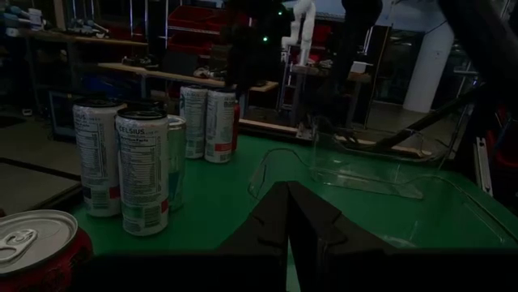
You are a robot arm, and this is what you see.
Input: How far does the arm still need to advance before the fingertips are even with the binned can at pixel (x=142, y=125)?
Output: 7.0 in.
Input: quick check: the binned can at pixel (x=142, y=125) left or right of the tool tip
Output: left
